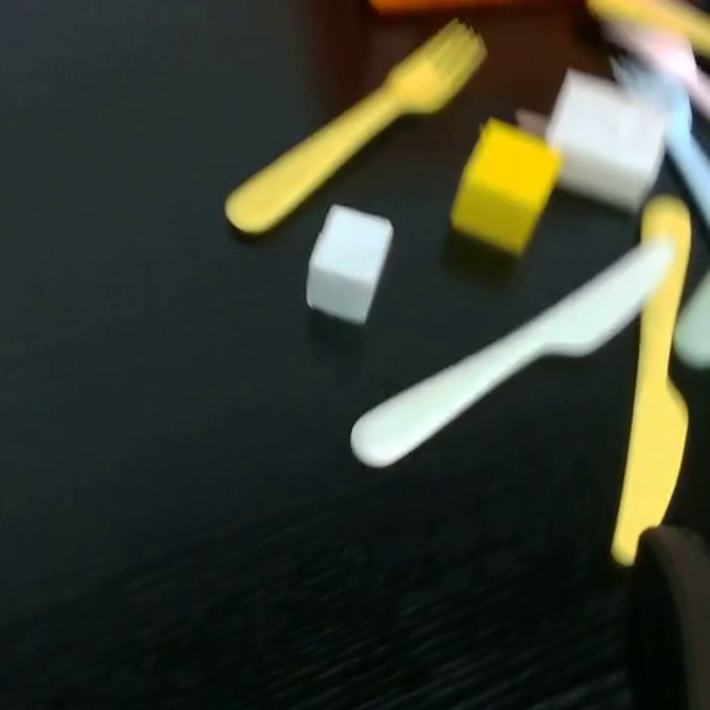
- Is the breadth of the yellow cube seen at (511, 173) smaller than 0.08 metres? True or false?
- True.
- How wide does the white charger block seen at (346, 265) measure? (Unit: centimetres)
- About 2.9 centimetres.
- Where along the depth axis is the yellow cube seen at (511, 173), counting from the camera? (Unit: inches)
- About 15.1 inches.
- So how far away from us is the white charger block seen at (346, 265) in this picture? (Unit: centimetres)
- About 36.0 centimetres.
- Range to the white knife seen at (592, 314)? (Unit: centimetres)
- About 39.0 centimetres.
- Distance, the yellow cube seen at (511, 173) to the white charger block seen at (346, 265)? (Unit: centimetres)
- About 8.5 centimetres.
